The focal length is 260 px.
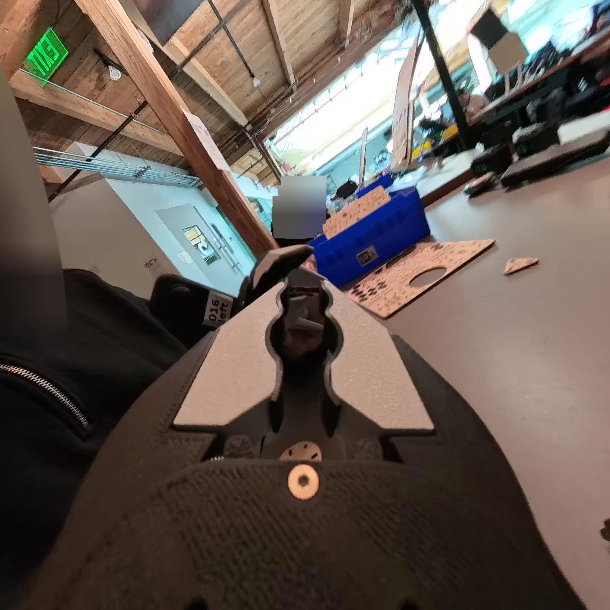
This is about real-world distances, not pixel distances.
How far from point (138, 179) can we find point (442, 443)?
5.609 metres

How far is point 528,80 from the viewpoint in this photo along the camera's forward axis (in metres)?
2.093

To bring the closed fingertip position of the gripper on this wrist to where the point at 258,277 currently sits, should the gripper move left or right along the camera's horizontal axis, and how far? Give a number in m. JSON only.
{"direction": "left", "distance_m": 0.042}

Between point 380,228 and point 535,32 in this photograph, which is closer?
point 380,228

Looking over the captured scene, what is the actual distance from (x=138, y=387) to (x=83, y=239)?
200.79 inches

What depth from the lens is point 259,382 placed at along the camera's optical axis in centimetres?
7.5

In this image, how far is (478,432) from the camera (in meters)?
0.062

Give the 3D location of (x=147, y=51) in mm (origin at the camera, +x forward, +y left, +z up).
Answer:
(1734, 1069, 1714)

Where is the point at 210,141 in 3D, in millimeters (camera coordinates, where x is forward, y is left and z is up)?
(1941, 717, 1240)

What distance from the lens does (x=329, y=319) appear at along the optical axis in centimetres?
10.2

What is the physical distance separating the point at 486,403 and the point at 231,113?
19.752ft

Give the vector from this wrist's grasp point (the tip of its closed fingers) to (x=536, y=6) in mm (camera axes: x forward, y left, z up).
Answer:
(4128, -3877, 4984)

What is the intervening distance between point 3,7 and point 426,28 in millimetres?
2500

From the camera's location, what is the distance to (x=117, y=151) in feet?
13.669

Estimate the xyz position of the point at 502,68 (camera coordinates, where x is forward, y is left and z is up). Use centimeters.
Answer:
(205.5, -158.3, 190.0)

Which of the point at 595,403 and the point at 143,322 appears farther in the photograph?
the point at 143,322

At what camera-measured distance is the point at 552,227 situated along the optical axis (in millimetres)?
297

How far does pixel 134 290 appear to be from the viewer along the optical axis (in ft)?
13.738

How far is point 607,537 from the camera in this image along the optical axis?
9.4 cm

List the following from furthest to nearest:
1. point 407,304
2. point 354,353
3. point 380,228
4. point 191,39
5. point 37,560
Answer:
1. point 191,39
2. point 380,228
3. point 407,304
4. point 37,560
5. point 354,353

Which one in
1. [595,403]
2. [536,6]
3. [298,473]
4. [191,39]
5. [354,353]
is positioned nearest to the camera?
[298,473]

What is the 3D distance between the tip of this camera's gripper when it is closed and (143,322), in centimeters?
29.3

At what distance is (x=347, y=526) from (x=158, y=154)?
636.9 centimetres

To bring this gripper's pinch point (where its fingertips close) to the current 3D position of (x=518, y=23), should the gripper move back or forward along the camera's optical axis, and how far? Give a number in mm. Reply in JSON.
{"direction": "forward", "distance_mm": 4289}

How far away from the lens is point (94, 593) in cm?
3.8

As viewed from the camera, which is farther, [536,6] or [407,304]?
[536,6]

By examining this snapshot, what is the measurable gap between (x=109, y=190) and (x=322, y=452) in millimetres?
4956
